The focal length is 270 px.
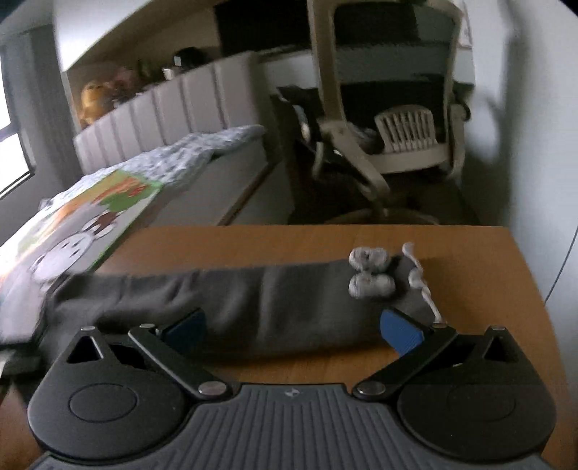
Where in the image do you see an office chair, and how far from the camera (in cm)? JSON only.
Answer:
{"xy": [397, 119], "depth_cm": 62.3}

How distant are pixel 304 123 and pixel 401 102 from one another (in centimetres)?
28.5

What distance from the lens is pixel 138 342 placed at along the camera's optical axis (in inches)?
2.87

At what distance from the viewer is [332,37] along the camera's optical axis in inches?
18.39

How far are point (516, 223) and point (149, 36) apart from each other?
236.5cm

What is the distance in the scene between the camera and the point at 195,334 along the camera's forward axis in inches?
4.57

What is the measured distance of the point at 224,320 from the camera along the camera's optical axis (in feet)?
0.63

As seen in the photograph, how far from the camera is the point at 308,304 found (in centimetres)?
20.0

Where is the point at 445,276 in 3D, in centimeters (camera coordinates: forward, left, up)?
(19.8, -12.8, -2.4)

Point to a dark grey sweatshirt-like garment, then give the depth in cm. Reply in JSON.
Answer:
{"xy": [231, 300], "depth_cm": 20.9}

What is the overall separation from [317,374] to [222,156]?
73.1 cm

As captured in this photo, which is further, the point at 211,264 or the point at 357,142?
the point at 357,142

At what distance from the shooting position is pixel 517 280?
170 mm

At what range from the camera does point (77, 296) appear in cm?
23.3

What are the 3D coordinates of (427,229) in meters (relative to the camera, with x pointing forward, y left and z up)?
(0.250, -0.138, 0.017)

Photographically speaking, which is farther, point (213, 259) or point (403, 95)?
point (403, 95)

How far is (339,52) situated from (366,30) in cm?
9.4

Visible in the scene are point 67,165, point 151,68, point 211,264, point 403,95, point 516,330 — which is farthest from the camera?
point 67,165

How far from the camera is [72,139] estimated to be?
1.73 metres
